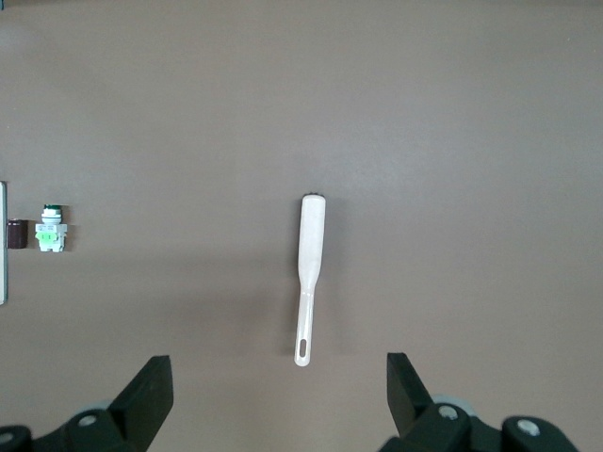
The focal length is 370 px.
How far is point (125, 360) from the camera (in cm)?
67.5
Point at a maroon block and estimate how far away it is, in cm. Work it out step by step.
Location: (16, 234)
Edges: (17, 219), (17, 249)
Span in the image = 249 - 219 = 30 px
Actual span: about 5.4 cm
Distance from the camera = focal length * actual span / span in the image = 370 * 5.4 / 30 = 66.6 cm
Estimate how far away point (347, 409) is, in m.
0.67
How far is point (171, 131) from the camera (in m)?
0.64
